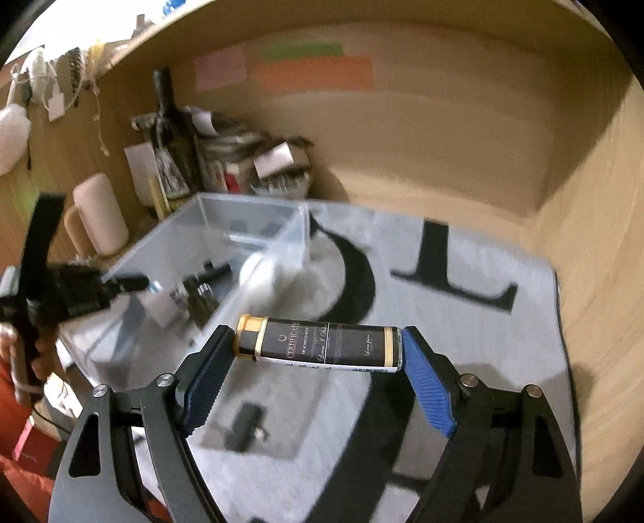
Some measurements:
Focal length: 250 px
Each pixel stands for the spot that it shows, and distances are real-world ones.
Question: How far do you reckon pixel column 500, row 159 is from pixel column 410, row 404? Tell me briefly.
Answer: Just about 38.4 cm.

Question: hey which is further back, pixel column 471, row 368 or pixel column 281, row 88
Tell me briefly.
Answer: Pixel column 281, row 88 lies farther out.

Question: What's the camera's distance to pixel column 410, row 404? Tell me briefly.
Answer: Maybe 17.1 cm.

